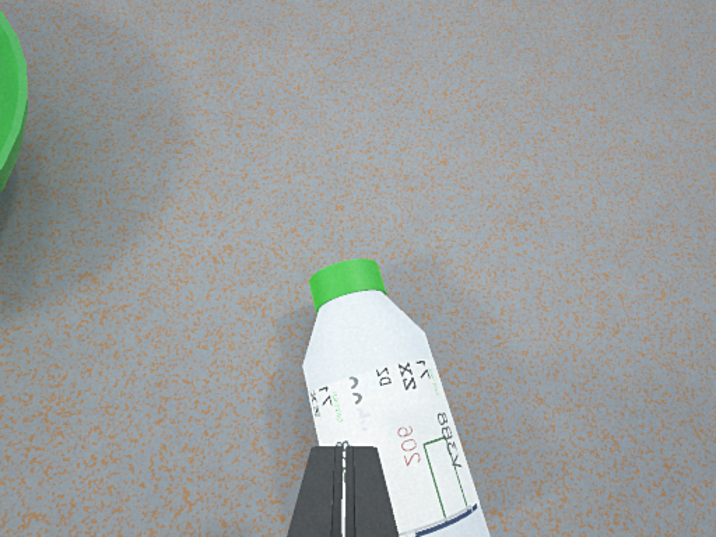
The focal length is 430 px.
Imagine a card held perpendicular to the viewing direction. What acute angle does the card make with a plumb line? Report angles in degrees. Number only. 67
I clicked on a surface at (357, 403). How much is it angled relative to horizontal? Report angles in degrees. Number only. 26
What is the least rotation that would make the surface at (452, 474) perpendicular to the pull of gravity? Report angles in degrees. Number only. 33
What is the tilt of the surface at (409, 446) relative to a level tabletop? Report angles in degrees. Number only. 3
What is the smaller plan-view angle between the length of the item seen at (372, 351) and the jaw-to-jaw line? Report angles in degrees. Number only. 75
